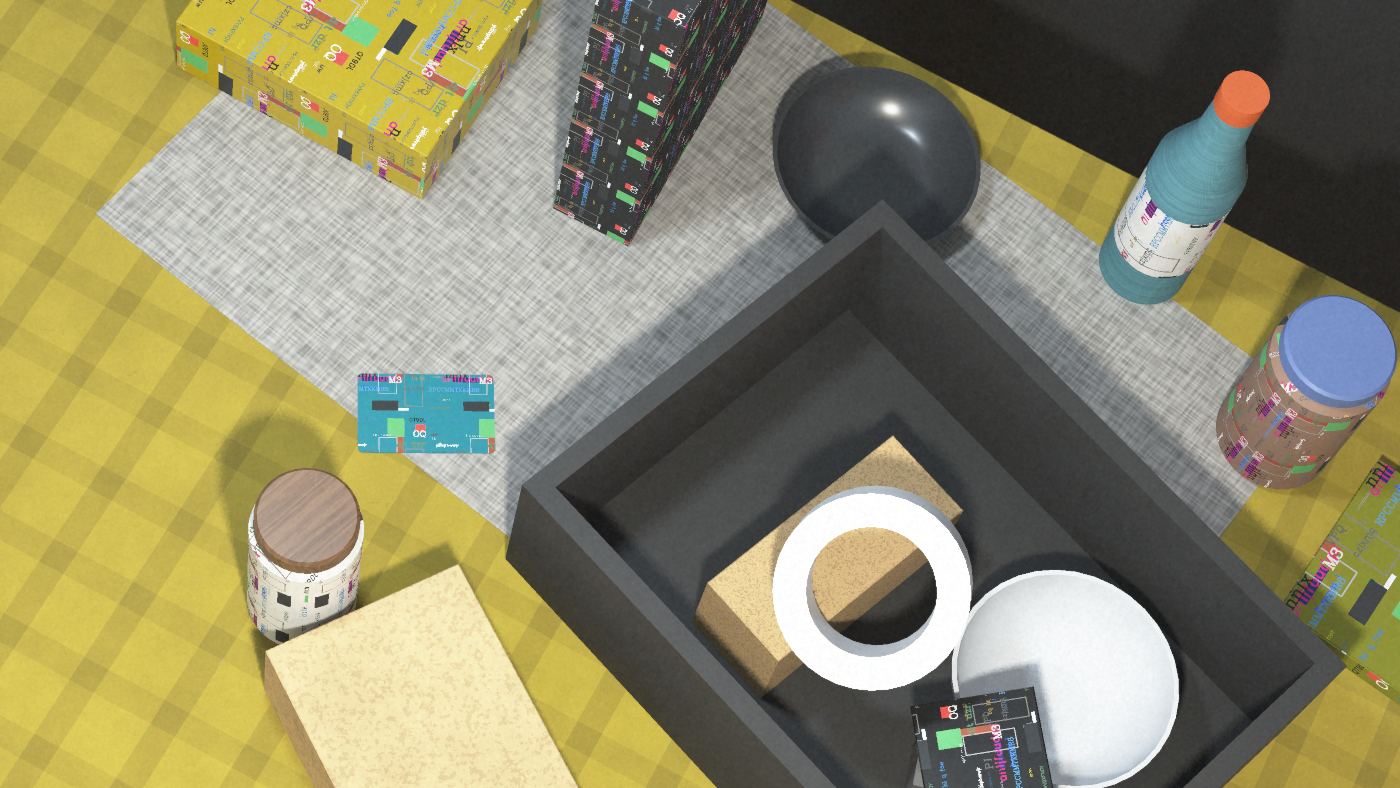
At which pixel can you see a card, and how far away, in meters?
[426, 413], 1.945 meters

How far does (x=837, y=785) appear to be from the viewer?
1879 mm

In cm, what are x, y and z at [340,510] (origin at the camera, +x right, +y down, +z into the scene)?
(-20.5, 6.6, 176.3)

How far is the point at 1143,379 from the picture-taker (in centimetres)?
202.7

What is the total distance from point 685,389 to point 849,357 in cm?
17.9

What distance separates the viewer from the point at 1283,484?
6.541ft

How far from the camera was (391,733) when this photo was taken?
178.7 cm

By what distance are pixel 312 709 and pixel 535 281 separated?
350 millimetres

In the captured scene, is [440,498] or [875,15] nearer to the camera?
[440,498]

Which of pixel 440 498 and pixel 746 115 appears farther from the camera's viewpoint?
pixel 746 115

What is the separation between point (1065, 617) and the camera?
1923 mm

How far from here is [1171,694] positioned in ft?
6.163

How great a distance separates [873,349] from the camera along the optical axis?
6.578ft

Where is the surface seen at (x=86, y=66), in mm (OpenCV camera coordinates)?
(-400, -214, 2014)

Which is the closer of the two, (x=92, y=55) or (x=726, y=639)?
(x=726, y=639)

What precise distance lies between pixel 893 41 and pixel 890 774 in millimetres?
874

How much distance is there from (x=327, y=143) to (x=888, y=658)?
521mm

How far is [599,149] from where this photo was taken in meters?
1.925
